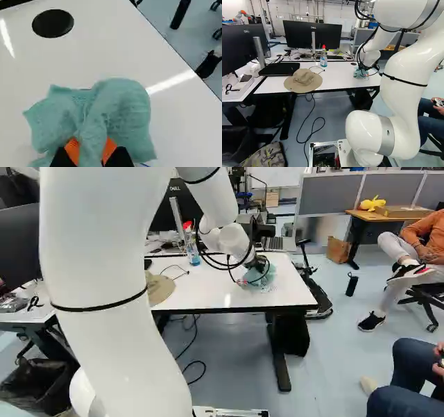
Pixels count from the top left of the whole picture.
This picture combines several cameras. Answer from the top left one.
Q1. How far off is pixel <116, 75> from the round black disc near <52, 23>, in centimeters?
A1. approximately 18.9 centimeters

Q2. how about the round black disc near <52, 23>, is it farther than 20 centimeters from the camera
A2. yes

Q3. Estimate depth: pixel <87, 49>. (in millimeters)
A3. approximately 349 millimeters

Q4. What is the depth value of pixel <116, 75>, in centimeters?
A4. approximately 31.7 centimeters

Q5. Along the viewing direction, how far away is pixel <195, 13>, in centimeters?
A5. approximately 184.5 centimeters

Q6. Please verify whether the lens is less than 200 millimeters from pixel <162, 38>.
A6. no

